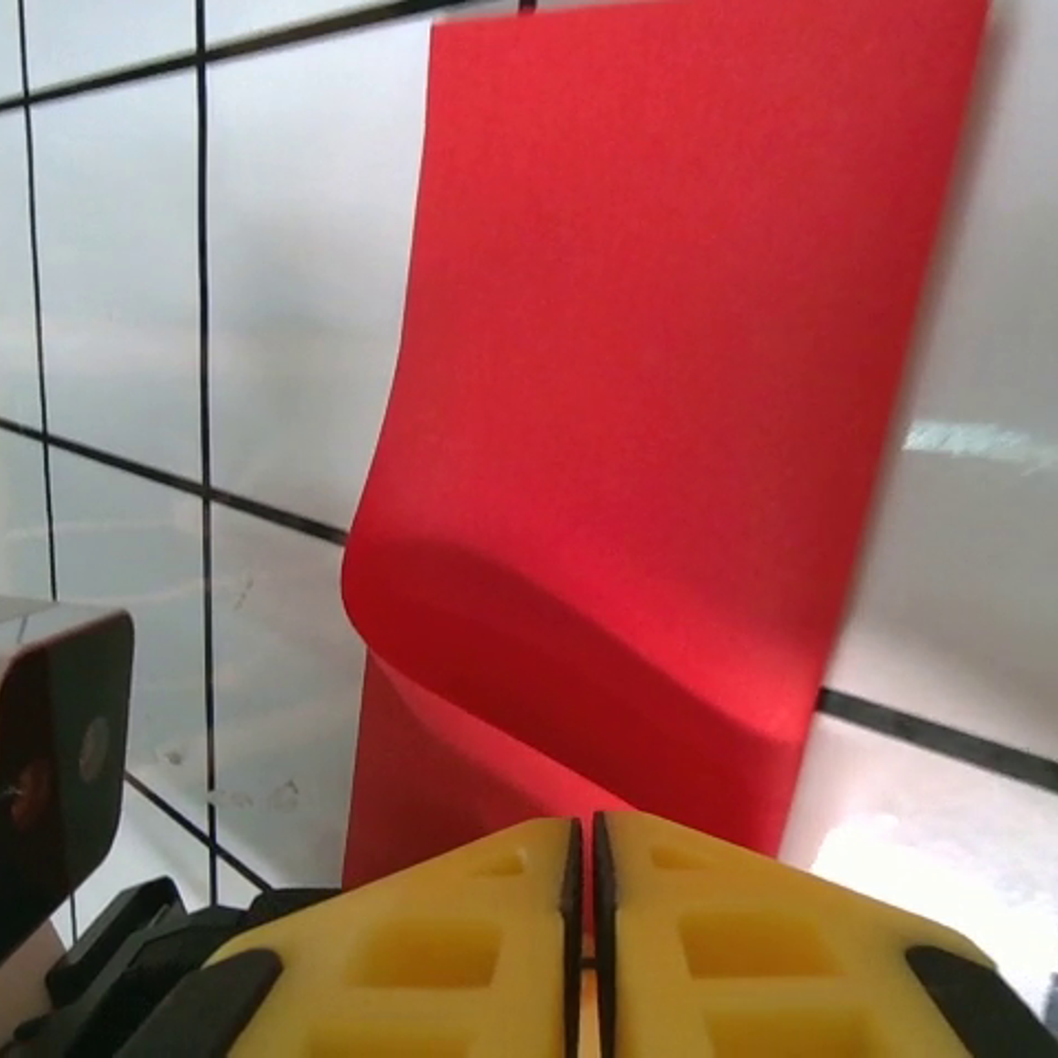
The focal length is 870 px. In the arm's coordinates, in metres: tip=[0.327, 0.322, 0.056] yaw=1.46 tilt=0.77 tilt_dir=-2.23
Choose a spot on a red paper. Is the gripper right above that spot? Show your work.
Red paper: pixel (682, 197)
Spot straight below the gripper: (776, 751)
Error right in the picture ≈ -0.013 m
Error up in the picture ≈ 0.080 m
Picture right, in the arm's axes = (cos(yaw), sin(yaw)) = (cos(1.46), sin(1.46)) = (0.111, 0.994)
Picture up, in the arm's axes = (-sin(yaw), cos(yaw)) = (-0.994, 0.111)
Move = error right * picture right + error up * picture up = -0.013 * (0.111, 0.994) + 0.080 * (-0.994, 0.111) = (-0.081, -0.004) m
Goal = tip + move = (0.327, 0.322) + (-0.081, -0.004) = (0.246, 0.318) m
Distance to move = sqrt((-0.081)^2 + (-0.004)^2) = 0.081 m
Lined up (within 0.02 m)? 0.081 >= 0.02, so no
